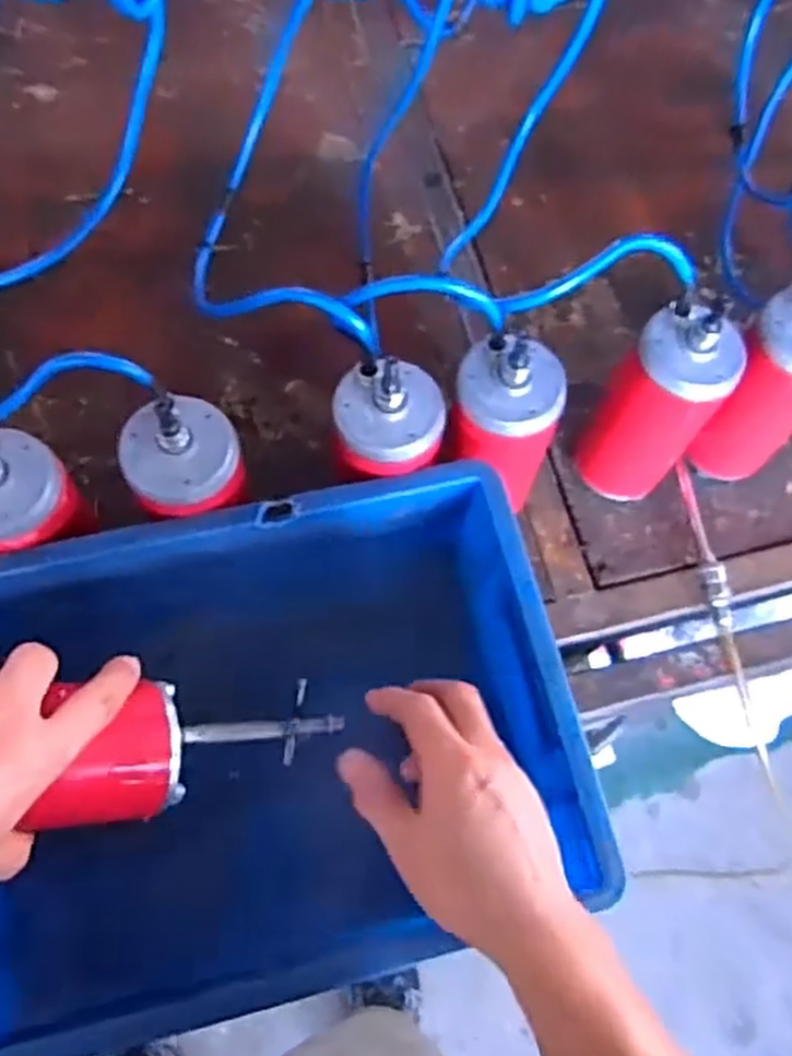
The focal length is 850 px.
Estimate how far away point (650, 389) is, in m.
0.63
